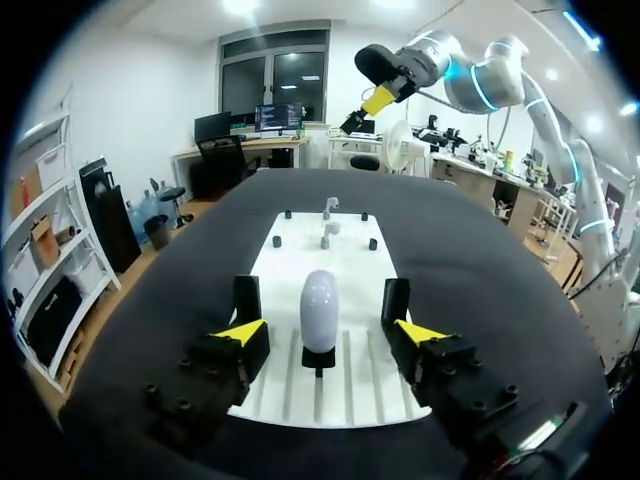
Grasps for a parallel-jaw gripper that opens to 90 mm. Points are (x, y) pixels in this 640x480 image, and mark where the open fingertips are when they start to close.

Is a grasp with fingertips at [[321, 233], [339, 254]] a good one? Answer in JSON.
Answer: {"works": true}

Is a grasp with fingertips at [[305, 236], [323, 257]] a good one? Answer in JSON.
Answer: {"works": false, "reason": "misses"}

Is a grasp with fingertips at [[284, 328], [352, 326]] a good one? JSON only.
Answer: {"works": true}

